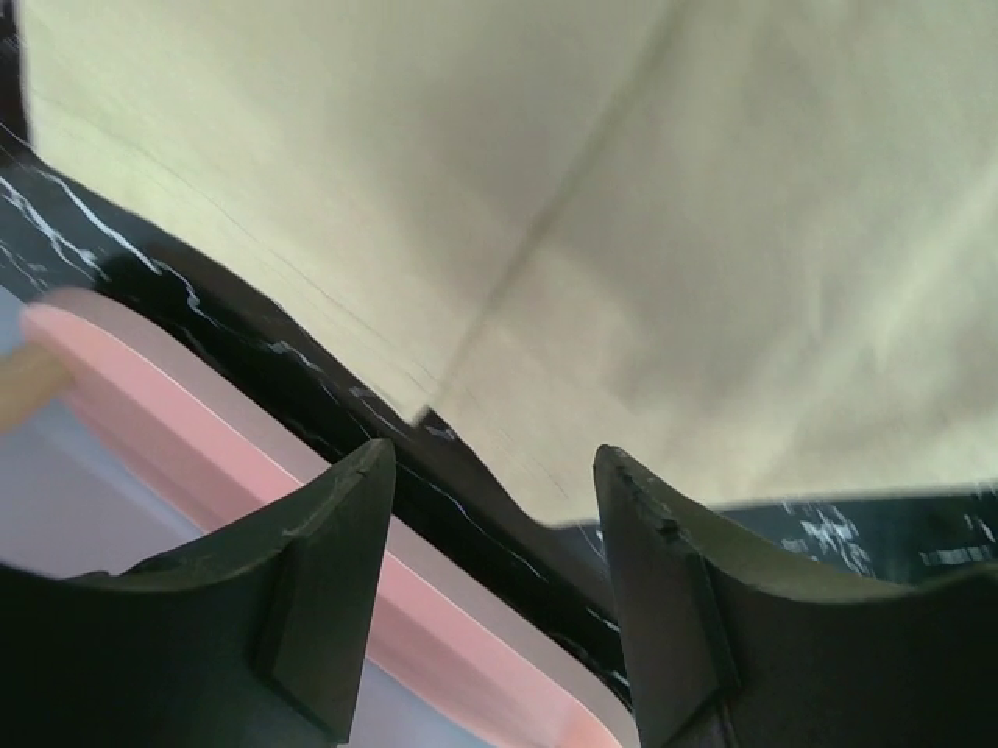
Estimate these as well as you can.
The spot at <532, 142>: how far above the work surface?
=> It's 0mm up.
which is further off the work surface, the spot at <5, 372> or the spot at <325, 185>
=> It's the spot at <5, 372>.
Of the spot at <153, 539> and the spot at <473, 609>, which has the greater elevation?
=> The spot at <153, 539> is higher.
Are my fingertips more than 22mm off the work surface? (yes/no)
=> Yes.
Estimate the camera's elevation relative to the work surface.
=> It's 122mm up.
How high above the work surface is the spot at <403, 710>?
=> Its height is 38mm.
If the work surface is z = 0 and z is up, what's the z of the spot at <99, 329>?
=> Its height is 29mm.
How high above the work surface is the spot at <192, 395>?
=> It's 29mm up.
